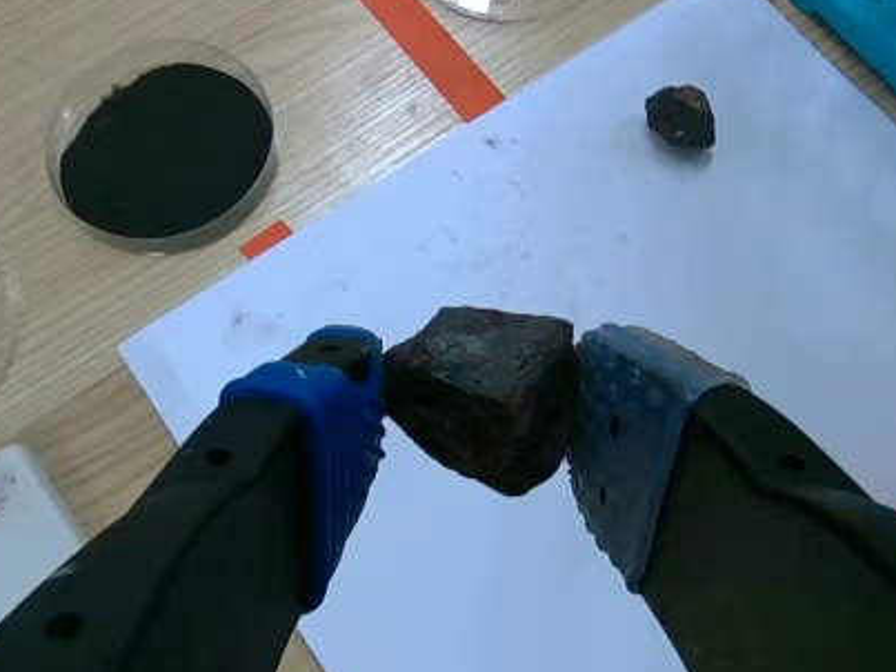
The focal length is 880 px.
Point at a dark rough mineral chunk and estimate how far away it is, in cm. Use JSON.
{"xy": [481, 386], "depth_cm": 13.4}
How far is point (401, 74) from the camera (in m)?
0.354
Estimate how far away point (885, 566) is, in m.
0.081
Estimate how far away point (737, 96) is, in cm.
34.9
